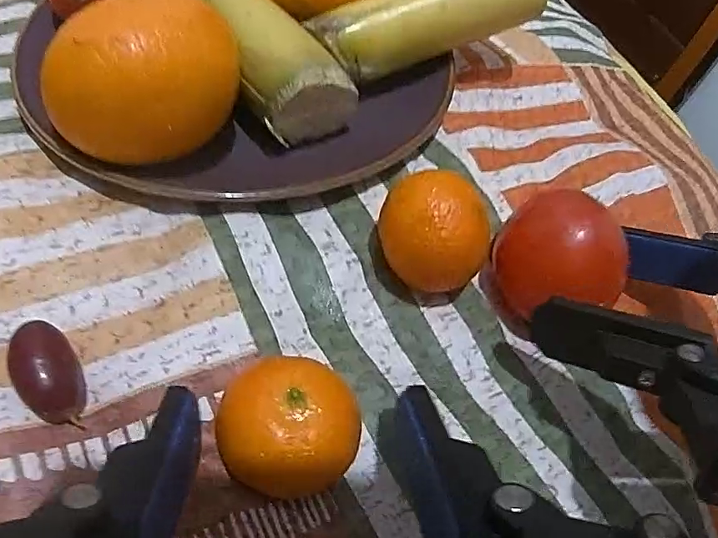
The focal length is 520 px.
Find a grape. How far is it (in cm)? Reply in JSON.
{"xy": [47, 369], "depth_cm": 11.9}
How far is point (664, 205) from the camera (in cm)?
20.8
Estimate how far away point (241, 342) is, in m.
0.142
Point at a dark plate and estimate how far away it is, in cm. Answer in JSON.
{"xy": [383, 123], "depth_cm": 19.3}
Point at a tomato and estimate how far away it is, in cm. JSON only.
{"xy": [560, 257], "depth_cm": 14.1}
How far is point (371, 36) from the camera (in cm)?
18.3
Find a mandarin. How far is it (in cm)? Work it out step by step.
Pixel: (289, 425)
Edge pixels: (213, 427), (361, 427)
Span in pixels = 361 − 213 = 148 px
Physical span ≈ 3.4 cm
Depth = focal length × physical span ÷ span in pixels = 520 × 3.4 ÷ 148 = 11.9 cm
